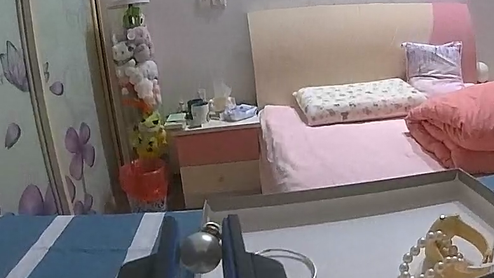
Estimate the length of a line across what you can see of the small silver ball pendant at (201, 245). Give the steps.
Actual size ≈ 1.4 cm
Opposite edges: (201, 229), (201, 274)
Size in pixels = 274 − 229 = 45 px
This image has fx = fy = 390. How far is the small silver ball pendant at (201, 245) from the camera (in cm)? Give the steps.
Depth = focal length × actual size / size in pixels = 390 × 1.4 / 45 = 12.1 cm
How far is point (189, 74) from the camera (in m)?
2.285
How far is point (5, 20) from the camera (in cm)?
128.1
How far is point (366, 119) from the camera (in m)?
1.767
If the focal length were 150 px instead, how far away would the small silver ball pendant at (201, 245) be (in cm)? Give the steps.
Depth = focal length × actual size / size in pixels = 150 × 1.4 / 45 = 4.7 cm
